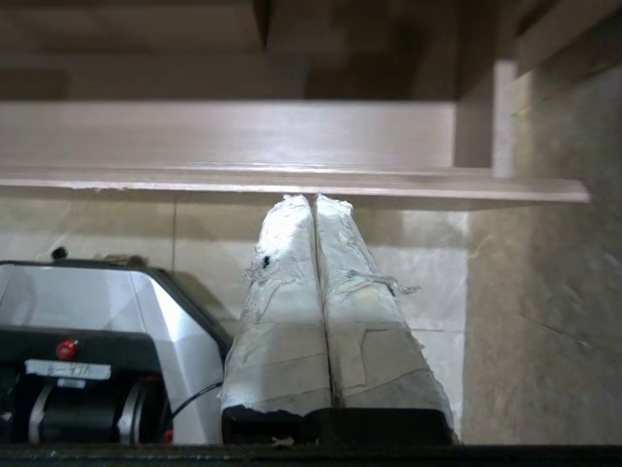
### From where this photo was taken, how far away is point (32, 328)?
The estimated depth of point (32, 328) from the camera is 60.0cm.

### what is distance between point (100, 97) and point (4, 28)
Measured in 3D, the distance from point (100, 97) to point (4, 28) is 13.3cm.

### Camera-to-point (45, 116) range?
Point (45, 116) is at a depth of 56.9cm.

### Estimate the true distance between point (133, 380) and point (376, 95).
Going straight from point (133, 380) to point (376, 95) covers 57.7cm.

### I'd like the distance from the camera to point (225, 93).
The camera depth at point (225, 93) is 57.4cm.

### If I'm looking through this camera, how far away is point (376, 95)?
Relative to the camera, point (376, 95) sits at a depth of 57.7cm.

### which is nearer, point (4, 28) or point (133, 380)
Between point (4, 28) and point (133, 380), the one closer to the camera is point (4, 28).

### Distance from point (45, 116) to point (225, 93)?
The straight-line distance between point (225, 93) and point (45, 116) is 26.4cm.

